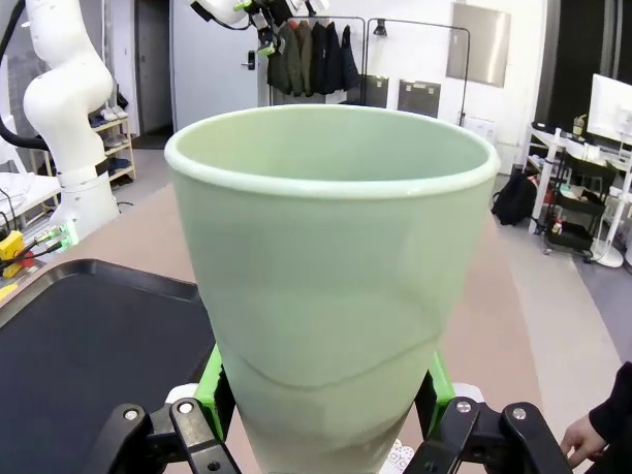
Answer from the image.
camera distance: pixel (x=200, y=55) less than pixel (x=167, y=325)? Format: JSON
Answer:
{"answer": false}
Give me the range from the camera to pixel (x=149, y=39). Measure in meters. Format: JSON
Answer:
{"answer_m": 4.45}
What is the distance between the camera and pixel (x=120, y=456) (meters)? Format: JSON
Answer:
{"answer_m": 0.07}
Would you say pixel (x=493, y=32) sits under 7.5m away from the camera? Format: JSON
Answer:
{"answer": true}
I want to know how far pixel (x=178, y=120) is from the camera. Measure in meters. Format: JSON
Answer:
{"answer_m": 4.11}
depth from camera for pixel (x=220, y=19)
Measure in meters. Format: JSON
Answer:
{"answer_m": 0.74}
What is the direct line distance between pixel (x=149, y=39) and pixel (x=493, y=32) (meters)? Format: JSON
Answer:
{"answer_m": 4.42}
